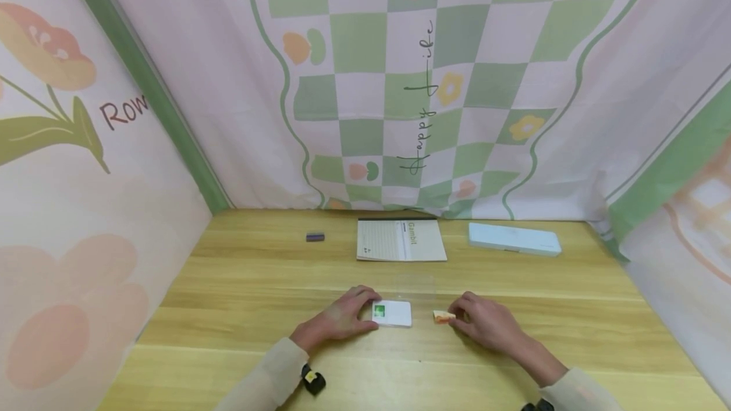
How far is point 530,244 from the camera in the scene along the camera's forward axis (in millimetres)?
667

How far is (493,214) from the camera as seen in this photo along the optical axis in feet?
2.44

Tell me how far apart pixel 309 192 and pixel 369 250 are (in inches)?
8.99

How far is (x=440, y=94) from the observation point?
49.7 centimetres

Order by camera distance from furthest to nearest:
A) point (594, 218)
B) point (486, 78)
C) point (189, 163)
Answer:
point (594, 218), point (189, 163), point (486, 78)

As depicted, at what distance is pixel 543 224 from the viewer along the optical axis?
72.7 centimetres

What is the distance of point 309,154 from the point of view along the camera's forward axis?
0.59 m

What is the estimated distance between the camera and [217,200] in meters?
0.76

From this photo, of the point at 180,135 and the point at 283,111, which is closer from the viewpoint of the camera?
the point at 283,111

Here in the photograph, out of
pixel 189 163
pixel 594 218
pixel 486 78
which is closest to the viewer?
pixel 486 78

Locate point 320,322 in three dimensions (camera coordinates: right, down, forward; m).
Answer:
(-0.079, 0.226, 0.481)

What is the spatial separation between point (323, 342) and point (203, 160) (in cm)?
53.5

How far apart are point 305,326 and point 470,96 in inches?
21.64

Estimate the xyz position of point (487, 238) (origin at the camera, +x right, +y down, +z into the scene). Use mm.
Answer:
(295, 90, 686)

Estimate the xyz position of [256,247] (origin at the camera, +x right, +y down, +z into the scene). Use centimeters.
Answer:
(-27.8, 12.0, 69.4)

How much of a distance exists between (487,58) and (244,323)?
2.329 ft

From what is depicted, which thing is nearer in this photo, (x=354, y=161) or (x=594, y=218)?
(x=354, y=161)

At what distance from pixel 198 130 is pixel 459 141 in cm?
55.8

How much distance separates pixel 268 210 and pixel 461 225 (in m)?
0.54

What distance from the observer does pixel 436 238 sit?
696 millimetres

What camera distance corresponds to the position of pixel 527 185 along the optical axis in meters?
0.69

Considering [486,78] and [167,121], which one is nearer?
[486,78]

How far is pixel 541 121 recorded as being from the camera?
54.6 cm
